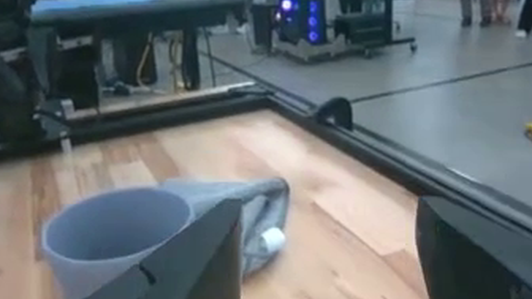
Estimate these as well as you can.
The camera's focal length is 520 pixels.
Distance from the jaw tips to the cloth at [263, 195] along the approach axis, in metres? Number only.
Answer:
0.357
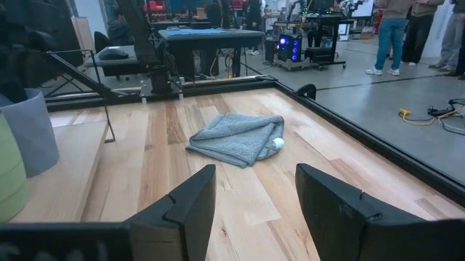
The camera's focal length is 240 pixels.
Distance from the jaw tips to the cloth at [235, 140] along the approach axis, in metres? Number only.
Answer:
0.321
